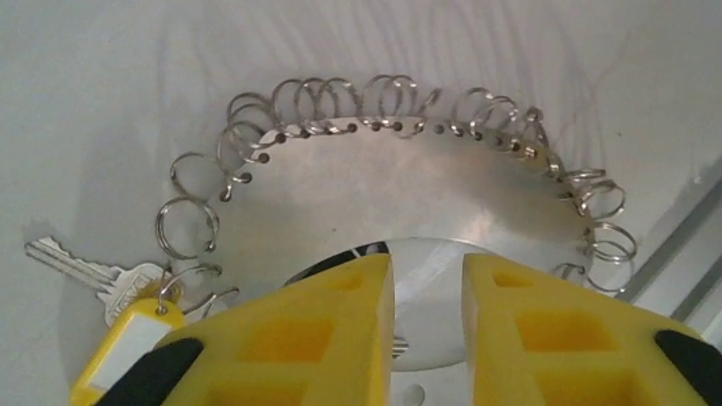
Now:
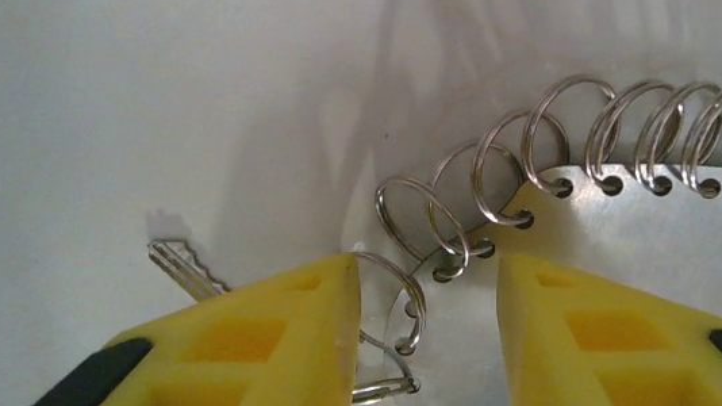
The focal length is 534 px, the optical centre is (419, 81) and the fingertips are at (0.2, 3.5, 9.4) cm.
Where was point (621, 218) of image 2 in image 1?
[313, 149]
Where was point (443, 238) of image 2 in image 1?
[222, 179]
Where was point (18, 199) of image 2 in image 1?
out of view
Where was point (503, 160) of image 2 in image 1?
[247, 128]
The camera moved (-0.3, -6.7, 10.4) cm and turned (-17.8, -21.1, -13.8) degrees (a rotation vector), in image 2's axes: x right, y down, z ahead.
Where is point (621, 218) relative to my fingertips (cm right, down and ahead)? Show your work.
Match in image 1: (313, 149)
Lens distortion: small
Without the rotation = (313, 149) rotated by (17.8, 21.1, 13.8) degrees = (519, -22)
Parallax in y = -22 − 218 = -240 px
Pixels from centre = -22 − 81 = -103 px
Depth = (focal length × move down − pixels from centre × move ahead) / parallax = (534 × (-6.7) − (-103) × 10.4) / (-240) = (-3577.8 − (-1071.2)) / (-240) = -2506.6 / (-240) = 10.4 cm
Right of the camera = (x − centre x) × depth / focal length = (621 − 419) × 10.4 / 534 = 3.9 cm
Down from the camera = (y − centre y) × depth / focal length = (218 − 81) × 10.4 / 534 = 2.7 cm
From the fingertips = (right, down, depth) − fingertips = (3.9, 2.7, 10.4) − (0.2, 3.5, 9.4) = (3.7, -0.8, 1.0) cm
Between the fingers? maybe
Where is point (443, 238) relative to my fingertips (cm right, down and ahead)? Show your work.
Match in image 1: (222, 179)
Lens distortion: small
Without the rotation = (222, 179) rotated by (17.8, 21.1, 13.8) degrees = (430, -13)
Parallax in y = -13 − 238 = -251 px
Pixels from centre = -13 − 81 = -94 px
Depth = (focal length × move down − pixels from centre × move ahead) / parallax = (534 × (-6.7) − (-94) × 10.4) / (-251) = (-3577.8 − (-977.6)) / (-251) = -2600.2 / (-251) = 10.4 cm
Right of the camera = (x − centre x) × depth / focal length = (443 − 419) × 10.4 / 534 = 0.5 cm
Down from the camera = (y − centre y) × depth / focal length = (238 − 81) × 10.4 / 534 = 3.1 cm
From the fingertips = (right, down, depth) − fingertips = (0.5, 3.1, 10.4) − (0.2, 3.5, 9.4) = (0.3, -0.4, 1.0) cm
Between the fingers? maybe
